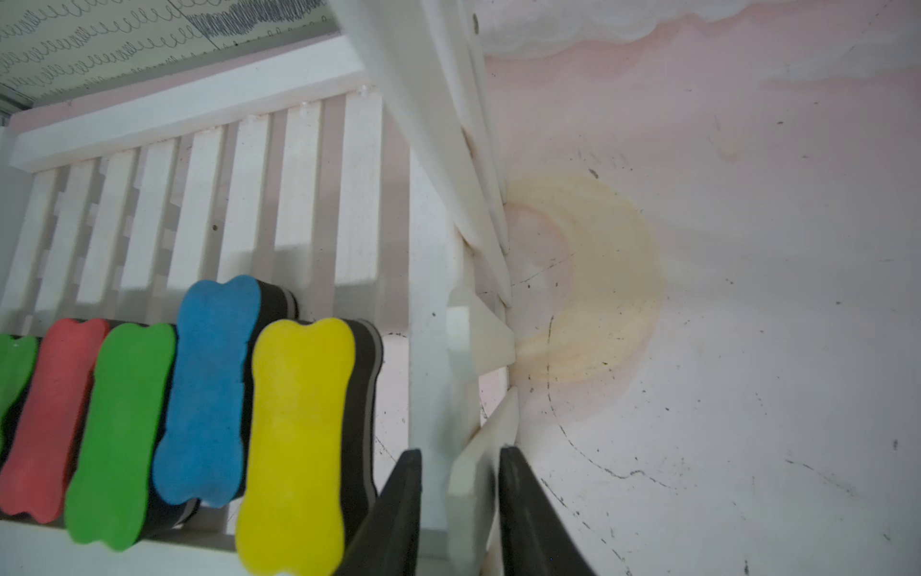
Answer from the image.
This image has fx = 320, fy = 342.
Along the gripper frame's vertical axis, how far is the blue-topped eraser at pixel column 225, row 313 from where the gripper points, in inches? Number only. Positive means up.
1.0
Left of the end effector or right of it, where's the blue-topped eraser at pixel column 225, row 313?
left
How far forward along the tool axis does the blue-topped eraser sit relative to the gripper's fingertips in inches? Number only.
1.5
